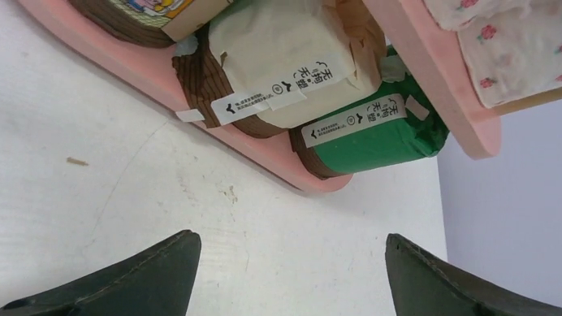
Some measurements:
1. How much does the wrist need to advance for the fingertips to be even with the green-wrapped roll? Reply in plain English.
The approach depth from the fingertips to the green-wrapped roll is about 147 millimeters.
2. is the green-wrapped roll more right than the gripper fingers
Yes
